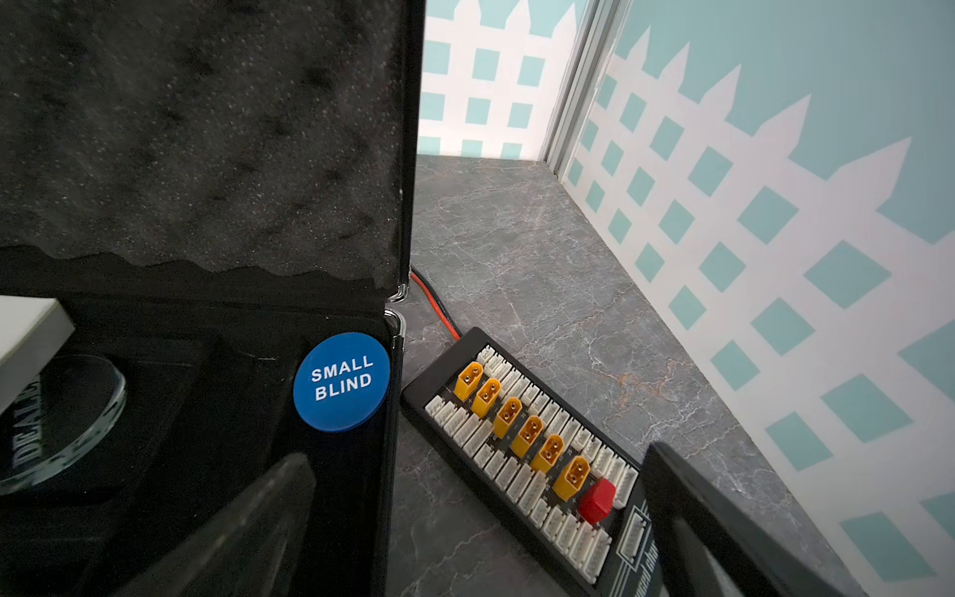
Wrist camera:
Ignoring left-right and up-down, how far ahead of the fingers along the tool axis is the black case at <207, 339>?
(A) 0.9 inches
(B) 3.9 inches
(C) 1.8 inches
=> (B) 3.9 inches
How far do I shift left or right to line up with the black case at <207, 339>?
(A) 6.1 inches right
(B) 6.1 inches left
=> (B) 6.1 inches left
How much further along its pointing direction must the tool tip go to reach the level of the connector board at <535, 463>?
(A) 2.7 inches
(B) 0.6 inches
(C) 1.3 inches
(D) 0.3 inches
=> (A) 2.7 inches
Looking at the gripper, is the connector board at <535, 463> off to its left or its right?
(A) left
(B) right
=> (B) right
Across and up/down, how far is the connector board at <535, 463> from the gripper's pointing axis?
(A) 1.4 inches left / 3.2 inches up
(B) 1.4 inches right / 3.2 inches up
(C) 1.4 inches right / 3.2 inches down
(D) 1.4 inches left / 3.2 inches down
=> (C) 1.4 inches right / 3.2 inches down
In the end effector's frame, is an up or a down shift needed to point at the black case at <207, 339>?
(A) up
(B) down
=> (B) down
